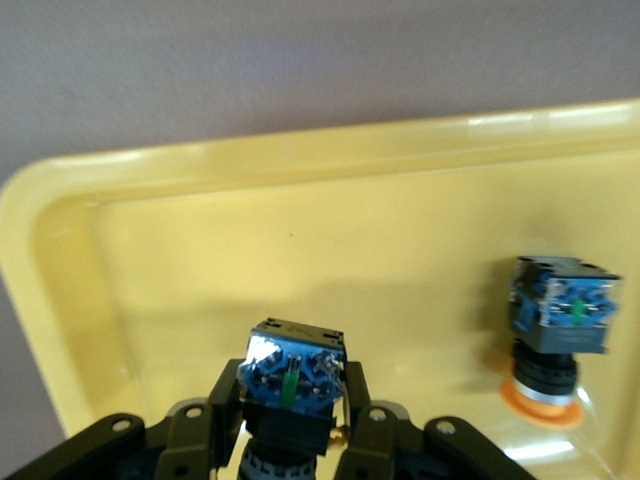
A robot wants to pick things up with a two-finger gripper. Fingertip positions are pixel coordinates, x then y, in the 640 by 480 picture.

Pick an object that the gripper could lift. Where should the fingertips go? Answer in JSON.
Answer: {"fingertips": [[470, 302], [620, 309]]}

